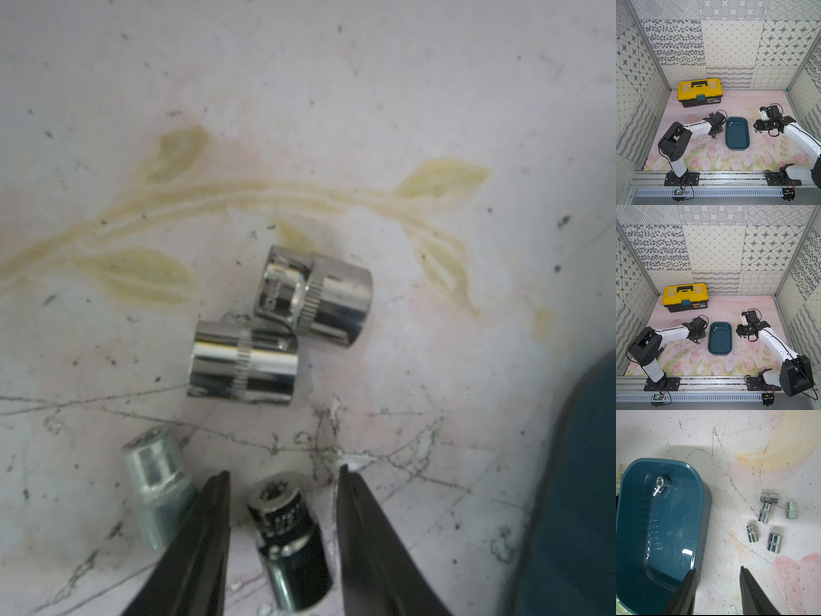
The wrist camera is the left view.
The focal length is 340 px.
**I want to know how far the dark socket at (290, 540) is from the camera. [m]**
0.092 meters

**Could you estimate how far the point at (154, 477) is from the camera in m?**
0.082 meters

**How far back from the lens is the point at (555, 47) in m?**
0.108 meters

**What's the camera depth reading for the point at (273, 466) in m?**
0.101 meters

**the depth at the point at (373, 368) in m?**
0.105 meters

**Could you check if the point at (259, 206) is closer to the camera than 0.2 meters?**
yes

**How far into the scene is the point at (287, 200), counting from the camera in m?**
0.094 meters

